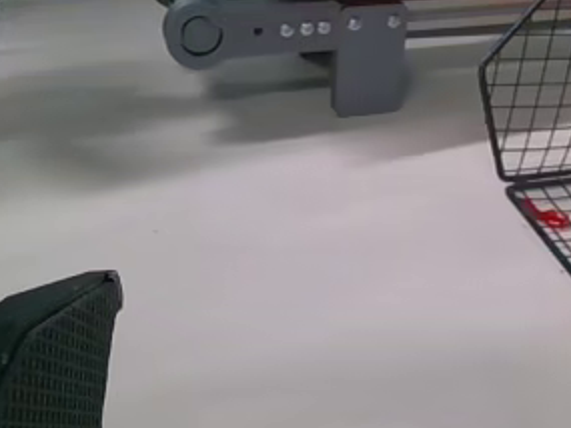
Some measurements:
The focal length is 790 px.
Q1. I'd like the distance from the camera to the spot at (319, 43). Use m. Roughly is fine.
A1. Around 0.46 meters.

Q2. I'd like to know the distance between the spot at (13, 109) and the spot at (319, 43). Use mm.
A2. Around 194 millimeters.

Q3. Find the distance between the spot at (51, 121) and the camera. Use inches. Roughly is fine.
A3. Around 19 inches.

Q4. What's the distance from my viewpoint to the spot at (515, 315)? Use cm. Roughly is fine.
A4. Around 34 centimeters.

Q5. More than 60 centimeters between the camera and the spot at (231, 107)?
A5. Nope.

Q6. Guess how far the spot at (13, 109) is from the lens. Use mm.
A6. Around 497 millimeters.

